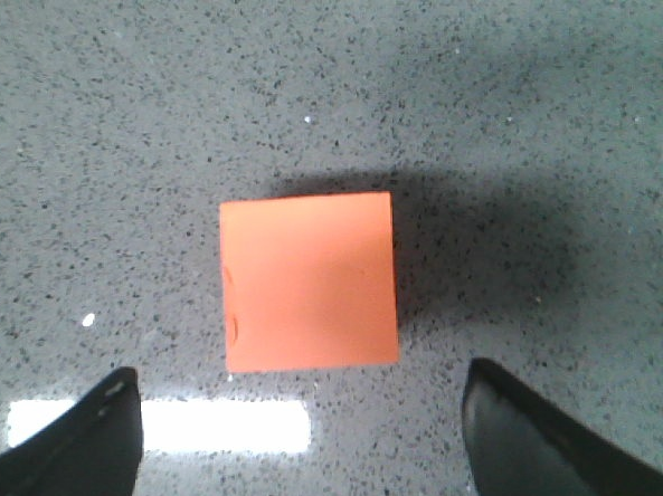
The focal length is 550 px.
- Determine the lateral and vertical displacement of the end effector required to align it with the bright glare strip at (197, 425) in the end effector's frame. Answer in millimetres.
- 52 mm left / 91 mm down
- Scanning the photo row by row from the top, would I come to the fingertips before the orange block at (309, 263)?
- No
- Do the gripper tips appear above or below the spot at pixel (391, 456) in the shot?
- Above
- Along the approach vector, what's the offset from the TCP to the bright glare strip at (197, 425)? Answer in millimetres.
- Approximately 111 mm
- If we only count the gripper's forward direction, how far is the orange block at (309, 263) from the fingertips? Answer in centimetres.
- Approximately 8.2 cm
